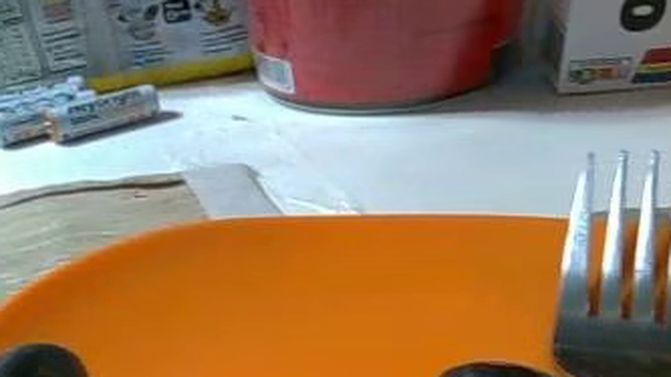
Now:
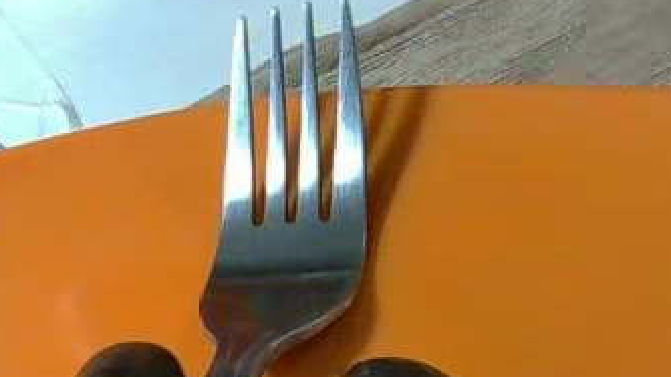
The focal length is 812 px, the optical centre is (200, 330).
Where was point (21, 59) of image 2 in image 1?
[308, 169]
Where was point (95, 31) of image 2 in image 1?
[381, 162]
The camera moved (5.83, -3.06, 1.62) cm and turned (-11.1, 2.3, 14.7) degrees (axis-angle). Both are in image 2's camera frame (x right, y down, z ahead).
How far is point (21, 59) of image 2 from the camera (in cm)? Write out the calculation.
Match in image 1: (308, 169)
Lens distortion: small
Without the rotation = (308, 169) rotated by (11.1, -2.3, -14.7) degrees = (213, -21)
Shift in x = 213 - 21 = 192 px
Pixels from centre = 213 - 200 = 13 px
Depth = (focal length × move right - pixels from centre × move ahead) / shift = (812 × 5.83 - 13 × 1.62) / 192 = (4733.96 - 21.06) / 192 = 4712.9 / 192 = 24.5 cm
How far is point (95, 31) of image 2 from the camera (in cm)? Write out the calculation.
Match in image 1: (381, 162)
Lens distortion: small
Without the rotation = (381, 162) rotated by (11.1, -2.3, -14.7) degrees = (286, -47)
Shift in x = 286 - 95 = 191 px
Pixels from centre = 286 - 200 = 86 px
Depth = (focal length × move right - pixels from centre × move ahead) / shift = (812 × 5.83 - 86 × 1.62) / 191 = (4733.96 - 139.32) / 191 = 4594.64 / 191 = 24.1 cm
